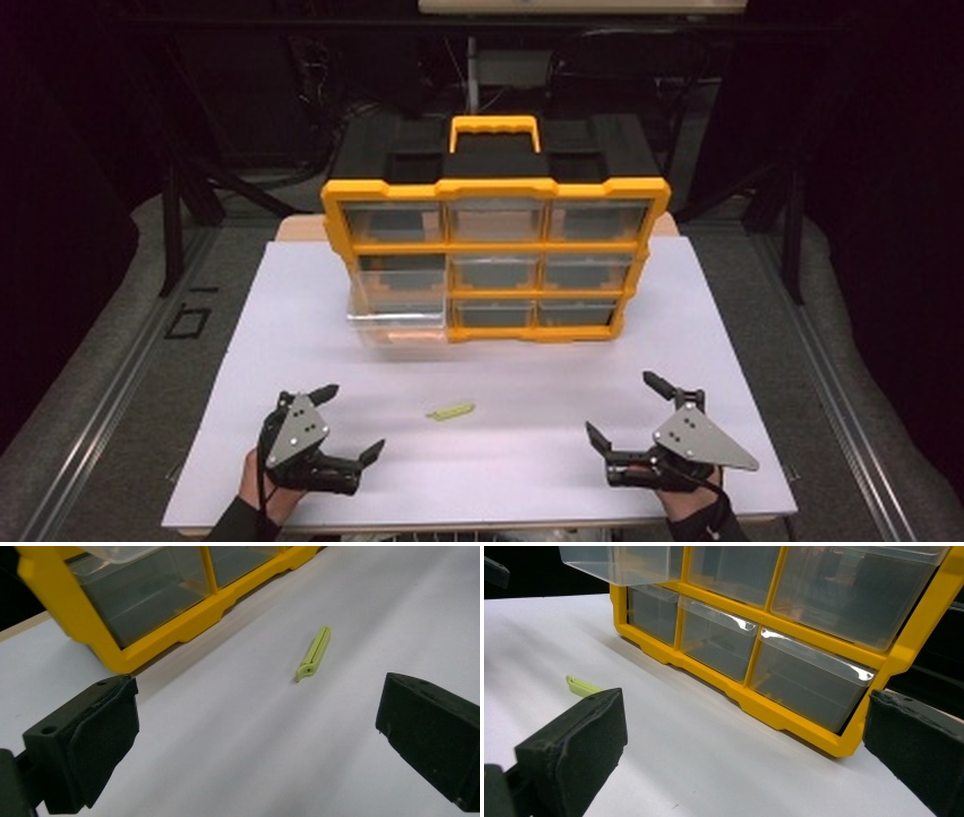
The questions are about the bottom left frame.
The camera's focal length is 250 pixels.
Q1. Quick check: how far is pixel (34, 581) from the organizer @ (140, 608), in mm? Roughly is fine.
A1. About 81mm.

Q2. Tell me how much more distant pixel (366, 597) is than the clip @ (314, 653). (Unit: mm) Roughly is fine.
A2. Around 65mm, I think.

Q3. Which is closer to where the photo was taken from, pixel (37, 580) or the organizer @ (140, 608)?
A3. The nearer one is pixel (37, 580).

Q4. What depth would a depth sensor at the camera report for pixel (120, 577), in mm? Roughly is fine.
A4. 200mm from the camera.

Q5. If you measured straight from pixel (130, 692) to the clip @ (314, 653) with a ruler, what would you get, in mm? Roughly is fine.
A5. Around 162mm.

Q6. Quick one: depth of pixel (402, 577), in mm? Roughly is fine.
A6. It's roughly 294mm from the lens.

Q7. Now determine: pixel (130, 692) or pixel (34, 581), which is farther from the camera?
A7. Pixel (34, 581) sits farther back.

